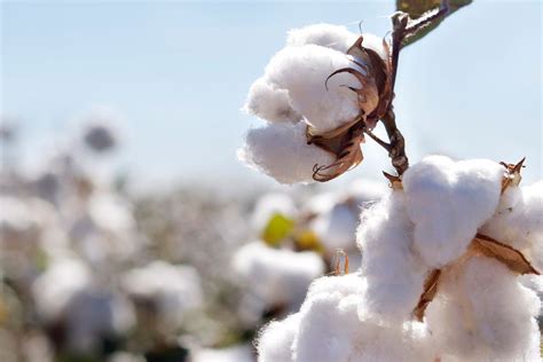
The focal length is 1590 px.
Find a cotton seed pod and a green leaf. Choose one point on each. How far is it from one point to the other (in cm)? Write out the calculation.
Cotton seed pod: pixel (319, 103), depth ≈ 59.0 cm
Green leaf: pixel (277, 229), depth ≈ 147.7 cm
Offset in the image plane ≈ 7.5 cm
Depth offset = 147.7 - 59.0 = 88.7 cm
Straight-line distance = √(offset in the image plane² + depth offset²) = √(7.5² + 88.7²) = 89.0 cm
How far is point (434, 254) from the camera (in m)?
0.568
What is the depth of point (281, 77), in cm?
59.4
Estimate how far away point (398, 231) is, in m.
0.579
